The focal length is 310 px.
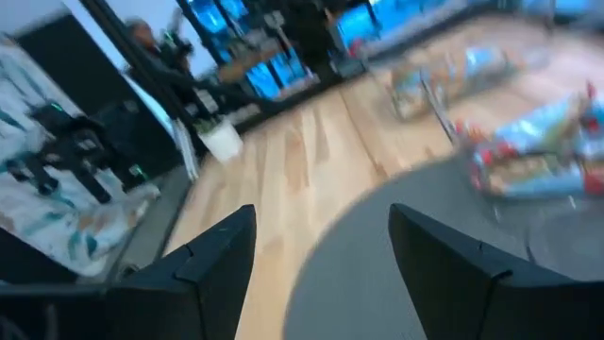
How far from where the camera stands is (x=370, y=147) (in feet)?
1.550

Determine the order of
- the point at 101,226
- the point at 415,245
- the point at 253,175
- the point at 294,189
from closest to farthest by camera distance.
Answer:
the point at 415,245 → the point at 294,189 → the point at 253,175 → the point at 101,226

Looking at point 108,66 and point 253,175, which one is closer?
point 253,175

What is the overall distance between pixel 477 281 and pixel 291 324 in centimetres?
27.5

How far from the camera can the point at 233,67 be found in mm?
1783

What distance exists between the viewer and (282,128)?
0.694 metres

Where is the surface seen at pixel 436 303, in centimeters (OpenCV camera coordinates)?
(3.4, 3.4, 7.7)

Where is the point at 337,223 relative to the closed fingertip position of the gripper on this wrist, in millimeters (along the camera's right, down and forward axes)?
(35, 49, 271)

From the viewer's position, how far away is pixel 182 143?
2.439ft

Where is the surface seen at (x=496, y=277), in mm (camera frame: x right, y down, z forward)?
(38, 21, 58)

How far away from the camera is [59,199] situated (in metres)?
2.479

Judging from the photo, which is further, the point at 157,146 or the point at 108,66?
the point at 108,66

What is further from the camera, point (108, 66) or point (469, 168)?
point (108, 66)

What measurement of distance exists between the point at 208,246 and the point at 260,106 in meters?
0.697

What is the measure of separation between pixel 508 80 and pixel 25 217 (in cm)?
298.4

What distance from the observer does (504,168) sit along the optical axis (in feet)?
0.925

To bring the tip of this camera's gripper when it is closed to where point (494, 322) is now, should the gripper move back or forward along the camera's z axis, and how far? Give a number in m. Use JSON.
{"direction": "back", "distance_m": 0.052}

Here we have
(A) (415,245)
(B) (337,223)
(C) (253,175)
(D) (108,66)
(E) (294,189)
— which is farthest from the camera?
(D) (108,66)

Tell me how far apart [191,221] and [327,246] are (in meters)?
0.304

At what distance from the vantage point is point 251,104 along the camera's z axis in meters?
0.740

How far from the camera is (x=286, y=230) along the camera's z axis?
0.415m

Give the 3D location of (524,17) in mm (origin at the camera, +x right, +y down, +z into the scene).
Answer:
(410, -276, 556)

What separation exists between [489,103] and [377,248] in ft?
0.881

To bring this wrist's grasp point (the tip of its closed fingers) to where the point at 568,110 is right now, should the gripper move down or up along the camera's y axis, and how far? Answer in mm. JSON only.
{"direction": "up", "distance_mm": 72}

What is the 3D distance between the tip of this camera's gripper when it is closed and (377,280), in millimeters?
214

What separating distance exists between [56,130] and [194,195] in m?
0.352

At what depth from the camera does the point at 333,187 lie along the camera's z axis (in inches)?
17.30
